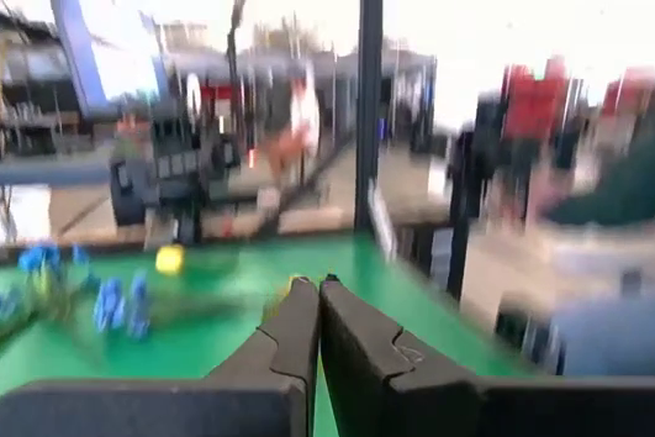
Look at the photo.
What lateral and vertical jog brings the TCP onto the line toward the blue flowers @ (119, 300)? Answer in a sentence.
=> The sideways and vertical offset from the gripper's axis to the blue flowers @ (119, 300) is 212 mm left and 198 mm down.
Depth reading at the blue flowers @ (119, 300)? Answer in a sentence.
=> From the viewpoint of this photo, the blue flowers @ (119, 300) is 489 mm away.
